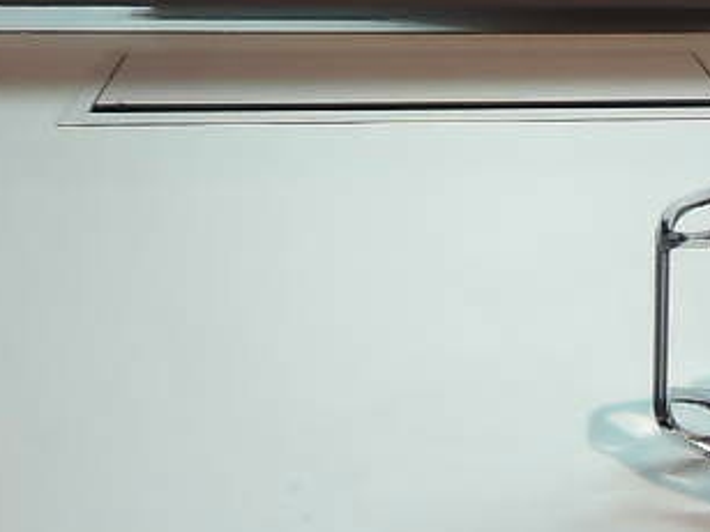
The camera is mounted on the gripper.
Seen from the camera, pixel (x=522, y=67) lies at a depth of 66.2 centimeters.
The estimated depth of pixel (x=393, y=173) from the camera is 53.9 centimeters.
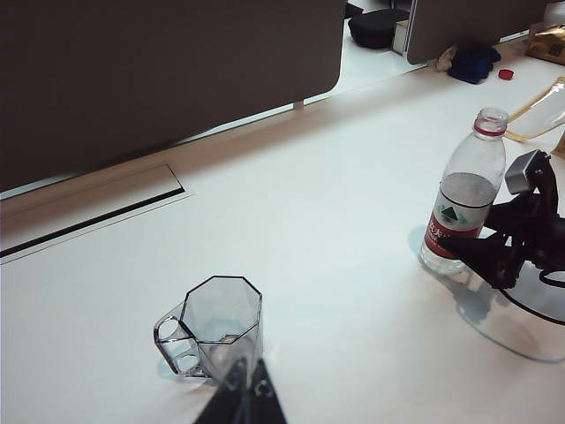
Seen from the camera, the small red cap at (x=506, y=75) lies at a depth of 98.3 centimeters.
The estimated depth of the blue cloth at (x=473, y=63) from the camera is 97.7 centimeters.
